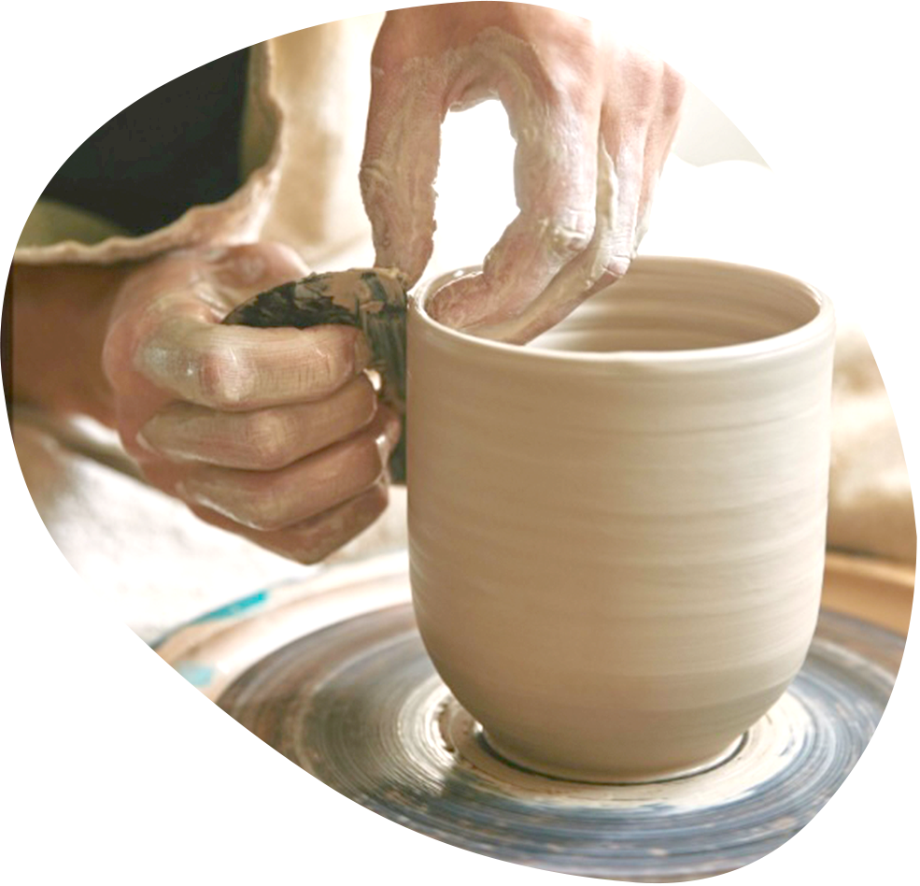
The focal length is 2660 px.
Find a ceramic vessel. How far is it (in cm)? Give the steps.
Location: (624, 516)
Edges: (553, 774), (699, 262)
Size in pixels = √((699 − 553)² + (774 − 262)²) = 532 px
True size ≈ 12.4 cm
Depth = focal length × true size ÷ size in pixels = 2660 × 12.4 ÷ 532 = 62.0 cm
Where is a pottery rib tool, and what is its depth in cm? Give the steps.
Location: (346, 308)
Edges: (292, 280), (404, 374)
Size in pixels = √((404 − 292)² + (374 − 280)²) = 146 px
True size ≈ 3.8 cm
Depth = focal length × true size ÷ size in pixels = 2660 × 3.8 ÷ 146 = 69.2 cm
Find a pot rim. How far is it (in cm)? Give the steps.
Location: (648, 356)
Edges: (424, 322), (831, 322)
Size in pixels = 831 − 424 = 407 px
True size ≈ 9.4 cm
Depth = focal length × true size ÷ size in pixels = 2660 × 9.4 ÷ 407 = 61.4 cm
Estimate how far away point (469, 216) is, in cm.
73.1
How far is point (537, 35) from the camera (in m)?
0.644
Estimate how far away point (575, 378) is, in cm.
60.1
